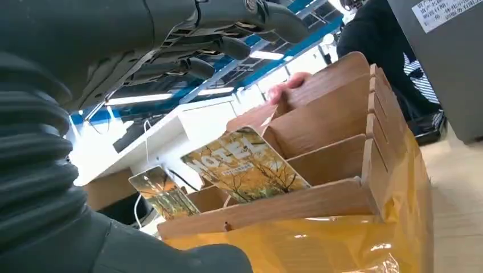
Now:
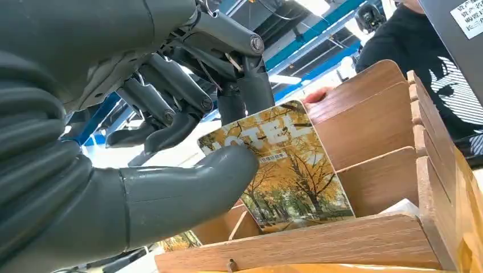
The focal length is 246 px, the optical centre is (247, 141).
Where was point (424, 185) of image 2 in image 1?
[367, 160]
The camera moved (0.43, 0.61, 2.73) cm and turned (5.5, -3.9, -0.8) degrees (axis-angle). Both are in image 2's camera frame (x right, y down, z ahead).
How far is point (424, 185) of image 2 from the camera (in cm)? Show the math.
Match in image 1: (367, 160)
Lens distortion: small
With the camera's turn undone = (367, 160) rotated by (-5.5, 3.9, 0.8) degrees = (390, 187)
Disparity in x = 390 - 424 = -34 px
Pixels from centre = 390 - 247 = 143 px
Depth = (focal length · move right - pixels from centre · move ahead) / disparity = (246 · 0.43 - 143 · 2.73) / (-34) = (105.78 - 390.39) / (-34) = -284.61 / (-34) = 8.4 cm
